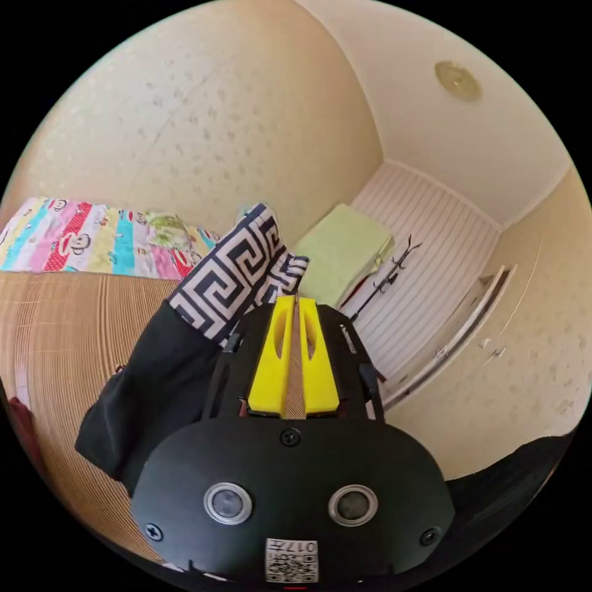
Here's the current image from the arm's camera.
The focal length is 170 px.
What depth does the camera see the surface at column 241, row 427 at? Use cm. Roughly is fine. About 5 centimeters
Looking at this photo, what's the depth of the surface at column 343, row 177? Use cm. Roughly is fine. About 198 centimeters
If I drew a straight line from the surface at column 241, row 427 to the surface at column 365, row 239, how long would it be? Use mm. About 2337 millimeters
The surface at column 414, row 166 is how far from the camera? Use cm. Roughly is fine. About 184 centimeters
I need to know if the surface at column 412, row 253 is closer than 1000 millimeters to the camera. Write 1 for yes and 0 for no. 0
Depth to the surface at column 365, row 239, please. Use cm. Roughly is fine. About 205 centimeters
